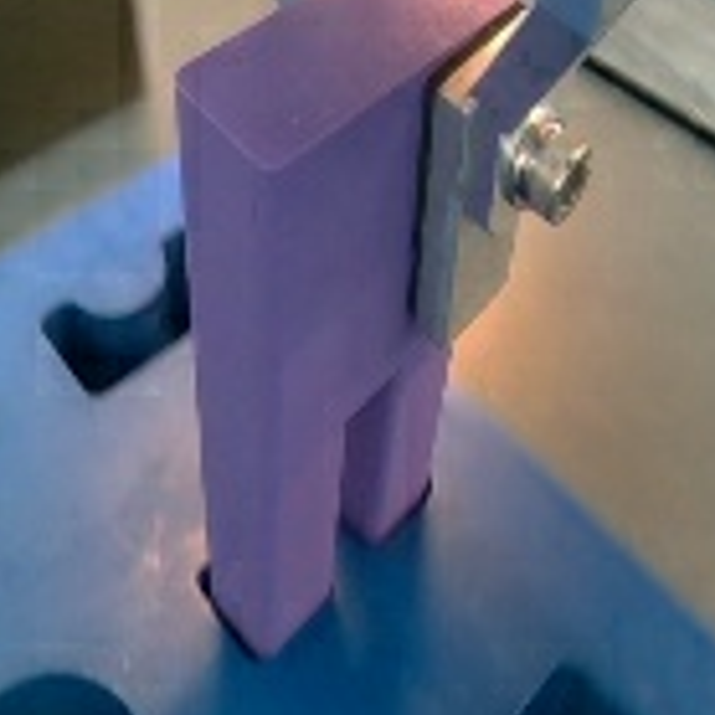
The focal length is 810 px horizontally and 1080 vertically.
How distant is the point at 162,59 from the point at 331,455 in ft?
0.948

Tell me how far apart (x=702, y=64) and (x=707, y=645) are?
26.2cm

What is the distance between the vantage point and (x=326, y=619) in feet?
0.569

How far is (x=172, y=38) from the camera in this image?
407 millimetres

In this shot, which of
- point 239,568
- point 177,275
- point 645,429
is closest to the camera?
point 239,568

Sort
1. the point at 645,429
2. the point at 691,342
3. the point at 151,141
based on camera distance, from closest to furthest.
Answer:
the point at 645,429
the point at 691,342
the point at 151,141

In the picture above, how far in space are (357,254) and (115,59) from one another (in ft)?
0.885

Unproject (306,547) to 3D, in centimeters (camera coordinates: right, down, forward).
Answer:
(-1.0, 2.9, 16.0)

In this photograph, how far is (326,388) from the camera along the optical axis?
0.139m

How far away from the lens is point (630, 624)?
176 mm

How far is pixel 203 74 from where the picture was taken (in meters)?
0.115

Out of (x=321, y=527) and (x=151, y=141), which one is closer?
(x=321, y=527)

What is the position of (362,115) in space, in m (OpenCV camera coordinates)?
(0.001, -0.025, 0.115)

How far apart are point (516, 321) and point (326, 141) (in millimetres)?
203

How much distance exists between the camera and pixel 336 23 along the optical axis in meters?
0.123

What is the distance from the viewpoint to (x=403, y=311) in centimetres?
14.6

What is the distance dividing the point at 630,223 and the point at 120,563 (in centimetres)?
24.3

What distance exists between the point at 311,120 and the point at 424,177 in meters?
0.026

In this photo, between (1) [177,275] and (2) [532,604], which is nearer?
(2) [532,604]

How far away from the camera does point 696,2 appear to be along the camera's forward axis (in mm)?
378

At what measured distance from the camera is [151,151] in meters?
0.354

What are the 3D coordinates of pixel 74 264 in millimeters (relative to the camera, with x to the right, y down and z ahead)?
(-82, -20, 234)
